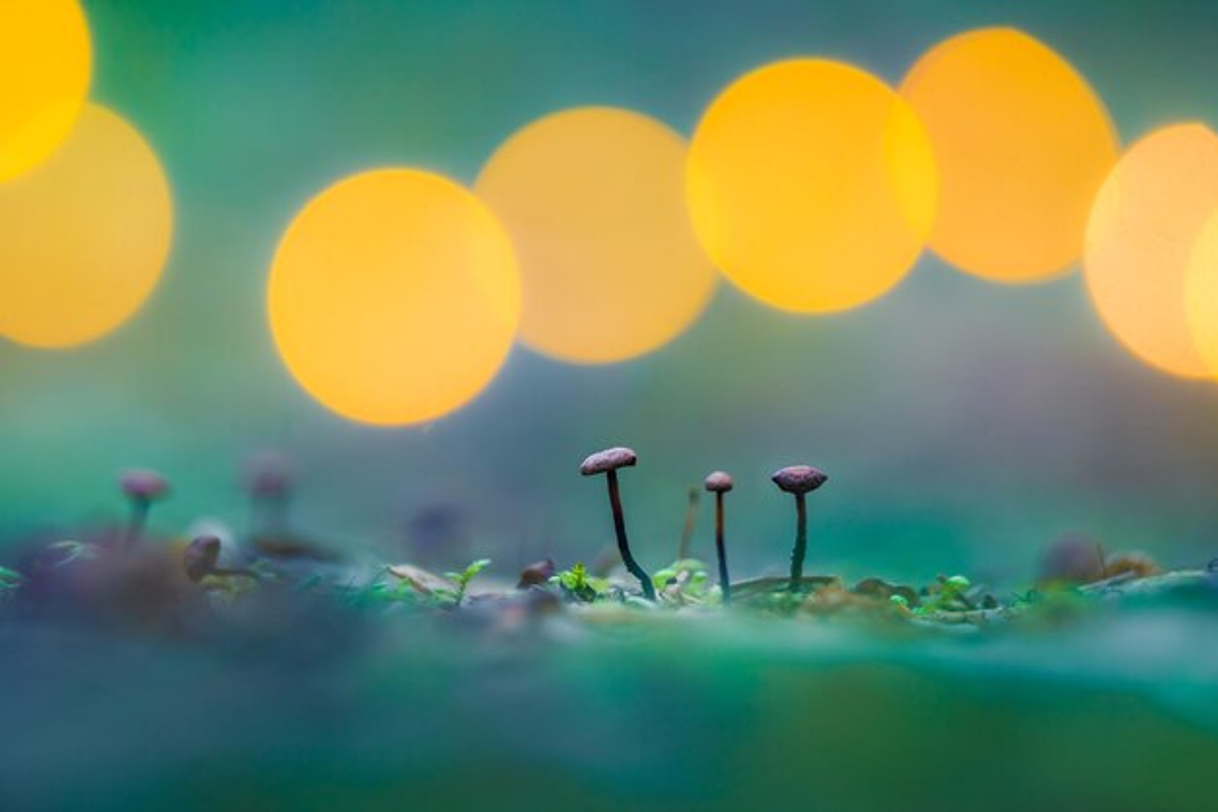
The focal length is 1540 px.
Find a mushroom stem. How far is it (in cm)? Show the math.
Location: (623, 538)
Edges: (606, 472), (646, 598)
Span in pixels = sqrt((646 - 606)^2 + (598 - 472)^2) = 132 px
True span ≈ 1.9 cm
Distance = focal length * true span / span in pixels = 1540 * 1.9 / 132 = 22.2 cm
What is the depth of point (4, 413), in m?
0.277
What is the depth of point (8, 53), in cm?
32.2
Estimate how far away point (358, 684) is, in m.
0.142
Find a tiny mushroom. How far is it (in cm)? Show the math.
Location: (615, 503)
Edges: (604, 450), (648, 598)
Span in pixels = sqrt((648 - 604)^2 + (598 - 450)^2) = 154 px
True span ≈ 2.1 cm
Distance = focal length * true span / span in pixels = 1540 * 2.1 / 154 = 21.0 cm
